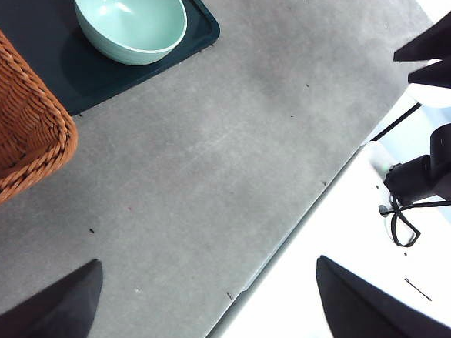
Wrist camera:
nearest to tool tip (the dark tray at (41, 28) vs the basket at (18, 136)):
The basket.
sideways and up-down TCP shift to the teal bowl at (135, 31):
Left: 0.091m, then up: 0.094m.
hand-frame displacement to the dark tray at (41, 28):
Left: 0.182m, then up: 0.095m, then forward: 0.304m.
